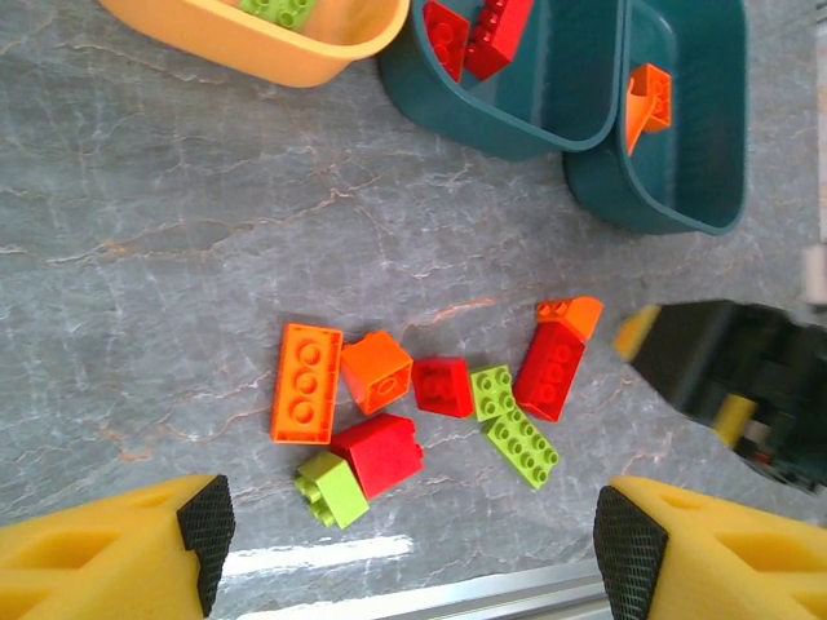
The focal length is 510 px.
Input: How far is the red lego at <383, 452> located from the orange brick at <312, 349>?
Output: About 6.9 centimeters.
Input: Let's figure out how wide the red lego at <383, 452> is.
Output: About 4.0 centimeters.
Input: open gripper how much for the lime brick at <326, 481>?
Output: About 2.6 centimeters.
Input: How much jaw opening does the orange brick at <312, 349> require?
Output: About 3.3 centimeters.
